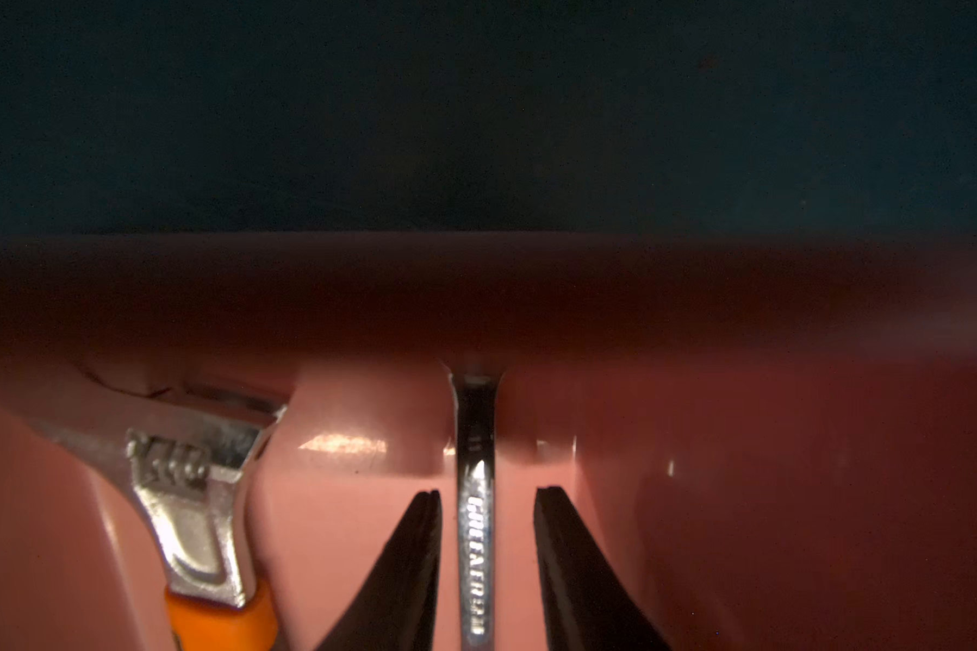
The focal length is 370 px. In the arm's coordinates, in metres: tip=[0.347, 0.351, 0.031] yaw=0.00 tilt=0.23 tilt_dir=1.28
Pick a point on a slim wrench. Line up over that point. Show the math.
Slim wrench: pixel (474, 534)
Spot straight below the gripper: (493, 504)
Offset right in the picture ≈ -0.005 m
Offset up in the picture ≈ -0.009 m
Picture right, in the arm's axes = (cos(yaw), sin(yaw)) = (cos(0.00), sin(0.00)) = (1.000, 0.000)
Picture up, in the arm's axes = (-sin(yaw), cos(yaw)) = (0.000, 1.000)
Move = offset right * picture right + offset up * picture up = -0.005 * (1.000, 0.000) + (-0.009) * (0.000, 1.000) = (-0.005, -0.009) m
New position = tip + move = (0.347, 0.351) + (-0.005, -0.009) = (0.342, 0.342) m
Distance to move = sqrt((-0.005)^2 + (-0.009)^2) = 0.010 m
Lined up before moving (within 0.02 m)? 0.010 < 0.02, so yes
